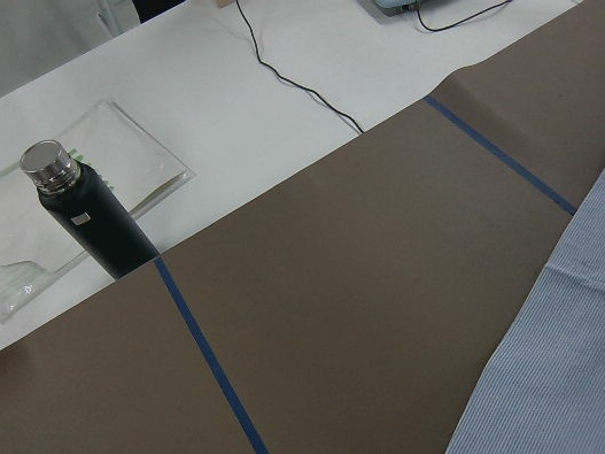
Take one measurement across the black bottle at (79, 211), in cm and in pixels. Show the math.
Actual span: about 6.6 cm
Opposite edges: (63, 225), (109, 189)
Apparent span = sqrt((109 - 63)^2 + (225 - 189)^2) = 58 px
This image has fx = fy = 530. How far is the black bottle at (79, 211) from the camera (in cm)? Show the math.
Depth = focal length * actual span / apparent span = 530 * 6.6 / 58 = 60.3 cm
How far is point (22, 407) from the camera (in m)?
0.561
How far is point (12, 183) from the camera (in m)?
0.897
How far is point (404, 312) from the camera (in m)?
0.541
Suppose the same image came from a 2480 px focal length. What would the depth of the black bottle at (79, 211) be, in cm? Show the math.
Depth = focal length * actual span / apparent span = 2480 * 6.6 / 58 = 282.2 cm
